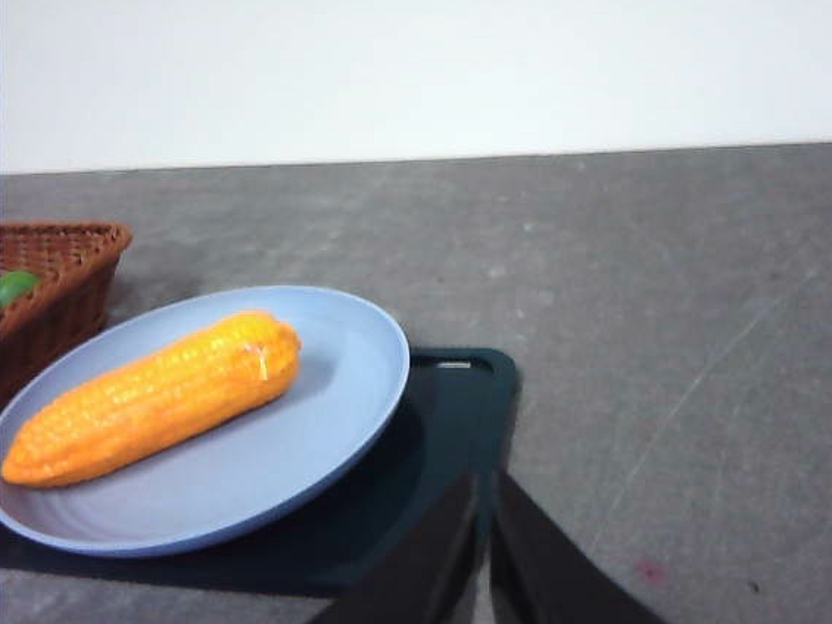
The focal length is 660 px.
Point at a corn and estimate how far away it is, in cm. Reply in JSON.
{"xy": [224, 370], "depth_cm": 31.7}
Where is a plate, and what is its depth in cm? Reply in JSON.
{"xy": [224, 483], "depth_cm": 30.3}
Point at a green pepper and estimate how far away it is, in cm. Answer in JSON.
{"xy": [15, 284], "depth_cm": 37.4}
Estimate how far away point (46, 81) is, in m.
0.712
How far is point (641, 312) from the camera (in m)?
0.412
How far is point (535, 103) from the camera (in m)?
0.663
